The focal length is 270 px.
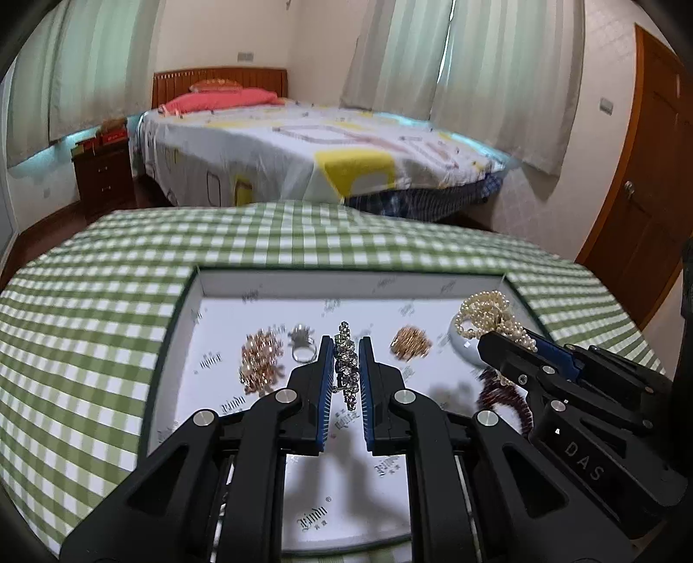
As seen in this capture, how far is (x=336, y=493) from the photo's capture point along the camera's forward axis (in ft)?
0.397

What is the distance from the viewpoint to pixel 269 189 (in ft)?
1.642

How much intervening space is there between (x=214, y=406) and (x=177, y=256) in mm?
194

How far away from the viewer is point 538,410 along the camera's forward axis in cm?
7.4

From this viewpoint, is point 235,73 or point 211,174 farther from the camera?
point 235,73

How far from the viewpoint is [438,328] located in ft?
0.793

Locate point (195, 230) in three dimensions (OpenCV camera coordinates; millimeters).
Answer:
(-200, -64, 305)

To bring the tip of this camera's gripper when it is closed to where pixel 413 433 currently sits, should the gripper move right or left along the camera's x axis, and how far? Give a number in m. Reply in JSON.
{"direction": "right", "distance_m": 0.019}

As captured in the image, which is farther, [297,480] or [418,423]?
[297,480]

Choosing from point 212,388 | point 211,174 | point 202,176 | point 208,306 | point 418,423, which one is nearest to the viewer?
point 418,423

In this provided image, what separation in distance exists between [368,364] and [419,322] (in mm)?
160

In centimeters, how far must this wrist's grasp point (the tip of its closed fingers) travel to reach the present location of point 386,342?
9.8

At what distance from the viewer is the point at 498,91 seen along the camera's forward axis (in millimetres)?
1067

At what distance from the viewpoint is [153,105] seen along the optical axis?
131.4 centimetres

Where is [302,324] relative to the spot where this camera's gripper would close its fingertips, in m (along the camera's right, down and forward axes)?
(-0.038, 0.003, 0.092)

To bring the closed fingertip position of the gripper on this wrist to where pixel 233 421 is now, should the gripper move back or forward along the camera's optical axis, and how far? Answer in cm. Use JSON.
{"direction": "back", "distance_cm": 6.1}

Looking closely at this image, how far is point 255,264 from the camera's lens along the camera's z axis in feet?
0.739

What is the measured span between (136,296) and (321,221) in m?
0.273

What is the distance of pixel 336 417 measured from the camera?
0.163 metres

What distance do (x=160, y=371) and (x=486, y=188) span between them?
1511mm

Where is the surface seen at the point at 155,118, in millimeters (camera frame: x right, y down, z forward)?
(-1278, -1074, 1179)

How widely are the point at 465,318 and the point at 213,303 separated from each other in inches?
8.13

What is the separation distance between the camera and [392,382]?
8.9 cm

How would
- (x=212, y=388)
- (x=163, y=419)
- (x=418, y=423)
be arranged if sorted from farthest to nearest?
(x=212, y=388), (x=163, y=419), (x=418, y=423)

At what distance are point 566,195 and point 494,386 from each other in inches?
64.13

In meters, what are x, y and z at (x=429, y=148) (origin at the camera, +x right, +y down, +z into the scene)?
(0.317, -0.508, 0.913)
